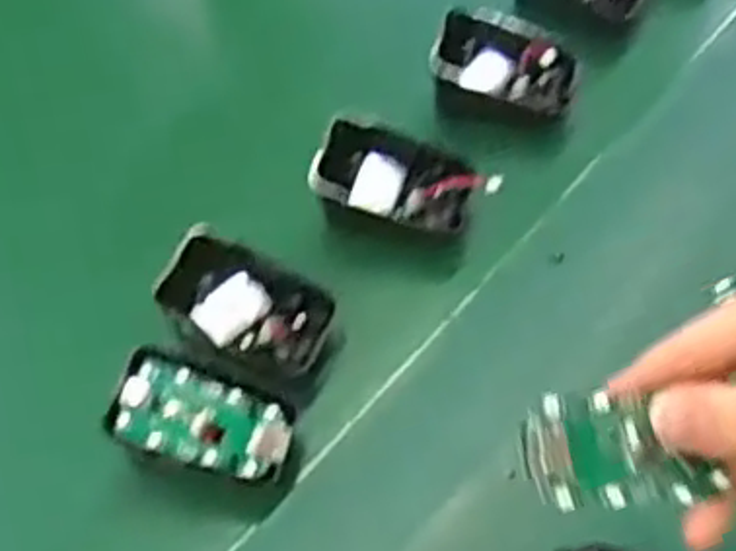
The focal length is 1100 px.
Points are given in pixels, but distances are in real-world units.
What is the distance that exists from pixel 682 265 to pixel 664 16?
0.16m

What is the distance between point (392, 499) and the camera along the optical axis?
447 millimetres

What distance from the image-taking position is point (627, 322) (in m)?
0.48

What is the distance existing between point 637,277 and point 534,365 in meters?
0.06

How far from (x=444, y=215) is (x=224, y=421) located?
13.8 cm

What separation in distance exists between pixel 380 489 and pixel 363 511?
1.2 centimetres

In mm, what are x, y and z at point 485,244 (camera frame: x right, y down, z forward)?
(54, -14, 503)

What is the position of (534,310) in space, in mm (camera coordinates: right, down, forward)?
(74, 15, 483)

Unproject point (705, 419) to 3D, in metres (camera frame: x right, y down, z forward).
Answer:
(0.092, 0.039, 0.292)

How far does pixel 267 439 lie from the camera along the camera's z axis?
16.94 inches

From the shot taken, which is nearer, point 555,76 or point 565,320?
point 565,320

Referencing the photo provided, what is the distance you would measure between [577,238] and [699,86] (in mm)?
117

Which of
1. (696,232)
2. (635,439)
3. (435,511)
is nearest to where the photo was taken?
(635,439)

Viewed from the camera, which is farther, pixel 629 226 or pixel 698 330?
pixel 629 226

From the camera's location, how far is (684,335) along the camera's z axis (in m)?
0.31

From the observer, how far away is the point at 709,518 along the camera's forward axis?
0.982 ft

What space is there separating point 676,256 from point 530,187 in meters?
0.08

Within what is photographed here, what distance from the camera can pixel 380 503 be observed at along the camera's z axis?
1.464 ft

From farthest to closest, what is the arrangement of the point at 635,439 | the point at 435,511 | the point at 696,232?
1. the point at 696,232
2. the point at 435,511
3. the point at 635,439

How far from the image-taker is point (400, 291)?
1.636 feet

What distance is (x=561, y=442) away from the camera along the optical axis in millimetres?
291

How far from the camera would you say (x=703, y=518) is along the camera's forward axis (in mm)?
300

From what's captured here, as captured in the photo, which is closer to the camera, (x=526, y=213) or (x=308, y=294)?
(x=308, y=294)
